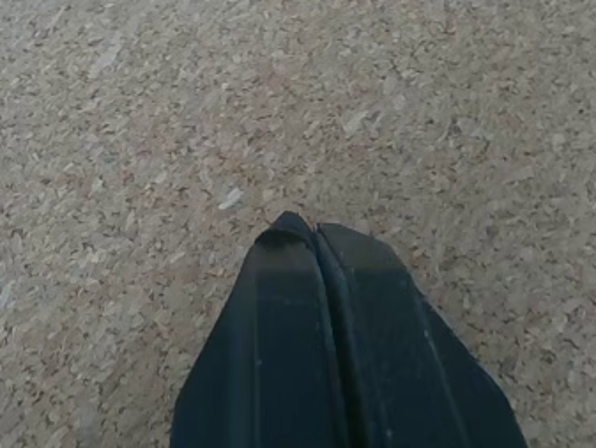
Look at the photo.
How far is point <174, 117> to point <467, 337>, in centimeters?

I get 6.1 centimeters.

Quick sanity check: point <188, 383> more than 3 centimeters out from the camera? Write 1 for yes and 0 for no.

1

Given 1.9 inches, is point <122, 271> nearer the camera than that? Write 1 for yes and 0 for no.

0

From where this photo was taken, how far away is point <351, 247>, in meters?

Point <351, 247> sits about 0.091 meters away.

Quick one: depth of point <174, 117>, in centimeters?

The depth is 12.1 centimeters.

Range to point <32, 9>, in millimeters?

The depth is 137 millimeters.

